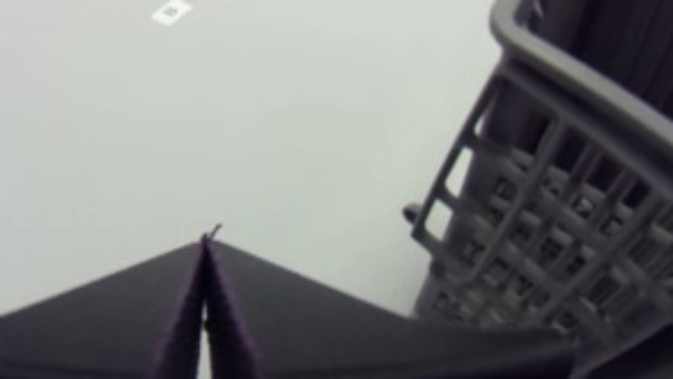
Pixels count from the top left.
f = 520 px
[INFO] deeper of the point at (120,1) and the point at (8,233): The point at (120,1).
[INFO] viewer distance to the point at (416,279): 6.9 inches.
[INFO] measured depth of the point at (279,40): 9.3 inches.
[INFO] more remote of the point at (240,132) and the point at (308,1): The point at (308,1).
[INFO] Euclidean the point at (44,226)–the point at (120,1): 5.5 inches.
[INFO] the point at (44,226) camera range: 7.2 inches.
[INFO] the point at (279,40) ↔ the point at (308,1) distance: 1.2 inches.
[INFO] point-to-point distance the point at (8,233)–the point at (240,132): 4.1 inches.
